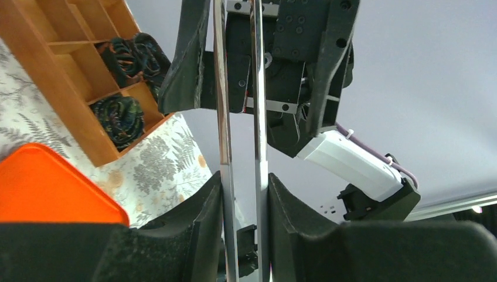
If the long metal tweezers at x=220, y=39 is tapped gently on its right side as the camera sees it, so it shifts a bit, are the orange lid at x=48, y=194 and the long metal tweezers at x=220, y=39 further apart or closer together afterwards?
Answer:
Closer together.
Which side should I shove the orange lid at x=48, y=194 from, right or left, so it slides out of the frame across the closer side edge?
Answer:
Right.
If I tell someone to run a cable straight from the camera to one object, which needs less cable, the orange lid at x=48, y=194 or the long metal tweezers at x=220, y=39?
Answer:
The long metal tweezers.
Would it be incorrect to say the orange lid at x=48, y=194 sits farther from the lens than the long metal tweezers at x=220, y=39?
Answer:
No.
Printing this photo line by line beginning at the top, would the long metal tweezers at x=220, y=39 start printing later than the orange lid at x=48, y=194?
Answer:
No.
